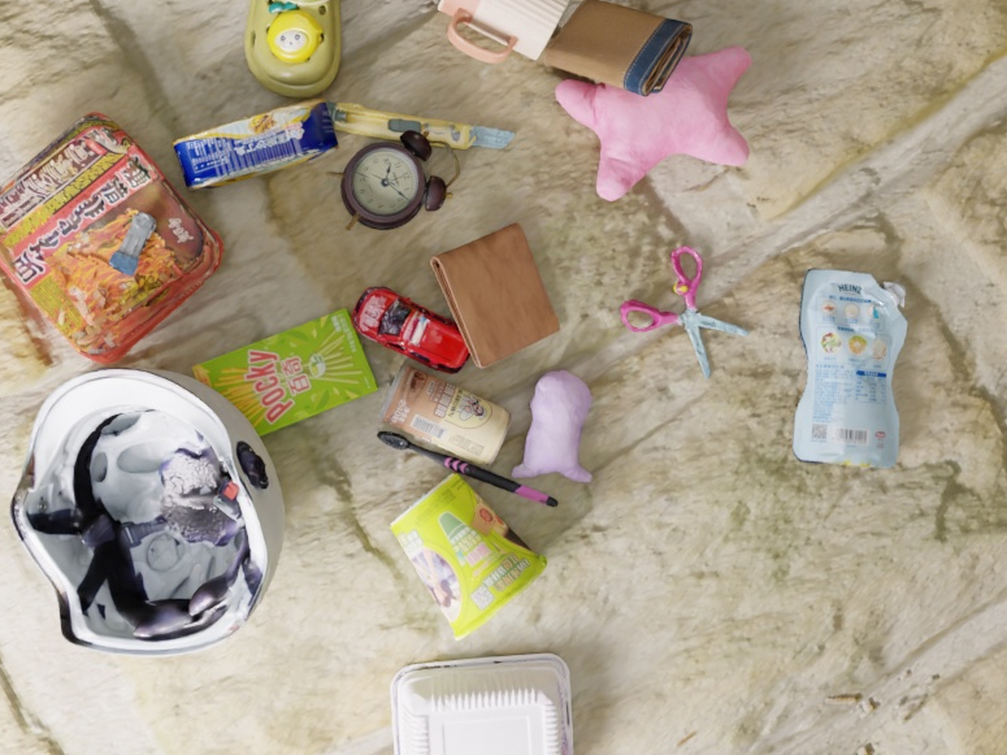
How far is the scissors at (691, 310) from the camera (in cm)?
116.9
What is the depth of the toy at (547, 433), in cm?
114.5
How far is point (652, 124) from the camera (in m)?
1.10
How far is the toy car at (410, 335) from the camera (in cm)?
112.6
